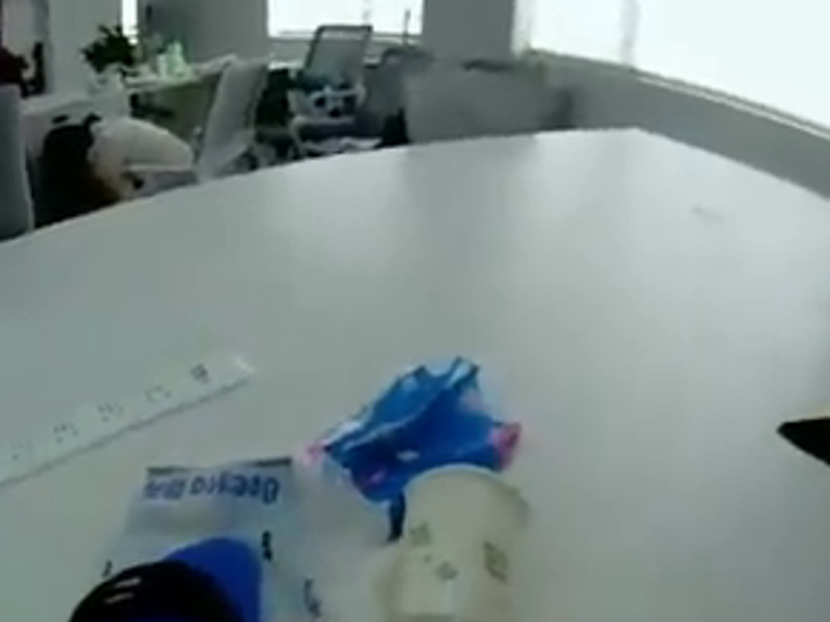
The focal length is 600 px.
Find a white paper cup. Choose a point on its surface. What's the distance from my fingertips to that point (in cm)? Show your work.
Where the fingertips would meet: pixel (456, 614), depth ≈ 12.4 cm
White paper cup: pixel (466, 512), depth ≈ 32.0 cm
Ahead = object depth − fingertip depth = 32.0 − 12.4 = 19.6 cm
Right of the fingertips ≈ 0.1 cm
Down from the fingertips ≈ 1.9 cm
Straight-line distance = √(ahead² + right² + down²) = √(19.6² + 0.1² + 1.9²) = 19.7 cm
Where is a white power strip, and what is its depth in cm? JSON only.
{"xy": [181, 389], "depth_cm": 46.7}
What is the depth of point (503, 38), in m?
2.621
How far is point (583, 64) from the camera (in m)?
2.370
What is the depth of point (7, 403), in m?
0.442
